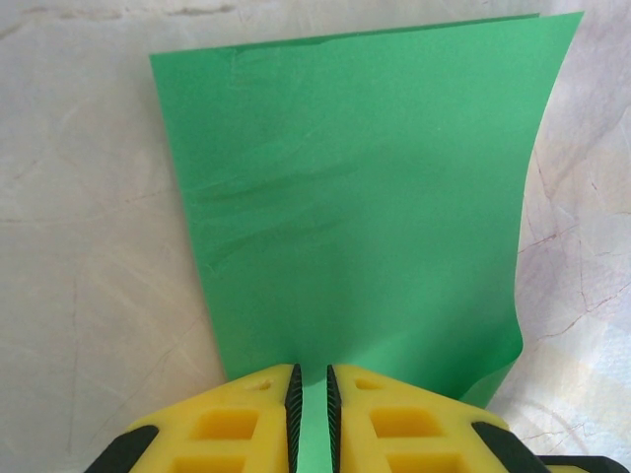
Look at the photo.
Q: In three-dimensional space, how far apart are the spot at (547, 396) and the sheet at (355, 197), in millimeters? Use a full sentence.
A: The spot at (547, 396) and the sheet at (355, 197) are 154mm apart.
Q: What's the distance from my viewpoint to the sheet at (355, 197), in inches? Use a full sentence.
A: The range from the camera to the sheet at (355, 197) is 3.3in.
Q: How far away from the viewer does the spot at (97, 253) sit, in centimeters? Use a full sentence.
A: Measured from the camera, the spot at (97, 253) is 6.3cm away.
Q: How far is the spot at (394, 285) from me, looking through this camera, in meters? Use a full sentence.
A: Looking through the camera, the spot at (394, 285) is about 0.099m away.
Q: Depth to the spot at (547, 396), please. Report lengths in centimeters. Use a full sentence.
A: In camera coordinates, the spot at (547, 396) has a depth of 17.2cm.
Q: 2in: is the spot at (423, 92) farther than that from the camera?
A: Yes
